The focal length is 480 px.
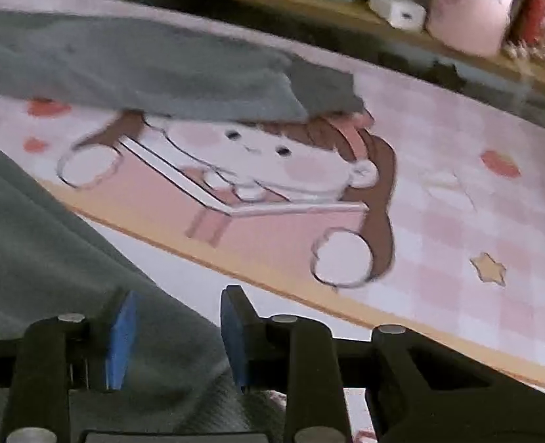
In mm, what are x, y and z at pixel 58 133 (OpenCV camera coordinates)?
(-147, -61, 313)

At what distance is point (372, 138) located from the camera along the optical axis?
38.1 centimetres

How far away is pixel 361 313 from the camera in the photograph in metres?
0.246

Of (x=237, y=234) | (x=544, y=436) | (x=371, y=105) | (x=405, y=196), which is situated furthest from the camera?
(x=371, y=105)

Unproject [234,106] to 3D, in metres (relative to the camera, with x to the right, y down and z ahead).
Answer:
(-0.027, -0.085, 0.355)

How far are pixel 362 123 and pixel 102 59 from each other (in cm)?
22.3

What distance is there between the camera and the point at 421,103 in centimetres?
44.8

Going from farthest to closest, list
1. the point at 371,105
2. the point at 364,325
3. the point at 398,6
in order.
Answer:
the point at 398,6 → the point at 371,105 → the point at 364,325

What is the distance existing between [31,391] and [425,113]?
429 millimetres

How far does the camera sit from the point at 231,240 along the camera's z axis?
26.9cm

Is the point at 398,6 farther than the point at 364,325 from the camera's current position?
Yes

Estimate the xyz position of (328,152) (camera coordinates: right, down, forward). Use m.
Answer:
(0.041, -0.049, 0.352)

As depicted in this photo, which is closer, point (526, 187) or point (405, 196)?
point (405, 196)

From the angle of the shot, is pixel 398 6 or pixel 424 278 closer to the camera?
pixel 424 278

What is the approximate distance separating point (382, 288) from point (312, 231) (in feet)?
0.176

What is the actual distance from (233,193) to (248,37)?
266 millimetres

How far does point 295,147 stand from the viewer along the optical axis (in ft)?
1.145

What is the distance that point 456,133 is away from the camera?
1.367 ft

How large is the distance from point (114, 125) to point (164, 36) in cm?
14.0

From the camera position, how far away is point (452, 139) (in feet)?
1.328

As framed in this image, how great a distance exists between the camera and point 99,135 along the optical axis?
32.0 cm

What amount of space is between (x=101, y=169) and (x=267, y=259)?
4.70 inches

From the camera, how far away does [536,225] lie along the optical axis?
334mm
